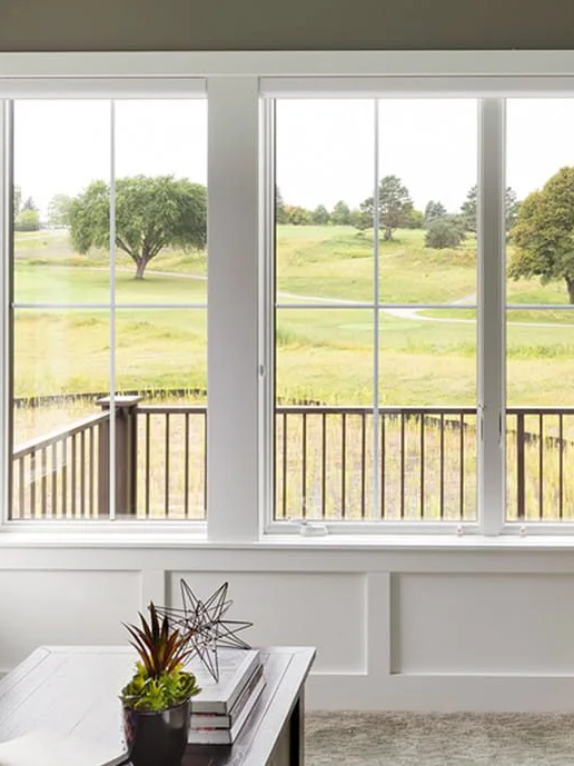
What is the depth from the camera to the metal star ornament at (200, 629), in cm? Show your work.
Opposite edges: (182, 578), (219, 681)
Actual span across the line of sight ≈ 26.4 cm
Span in the image = √((219 - 182)² + (681 - 578)²) = 109 px
Focal length ≈ 1200 px
Distance from the camera = focal length · actual span / span in the image = 1200 · 26.4 / 109 = 290.6 cm
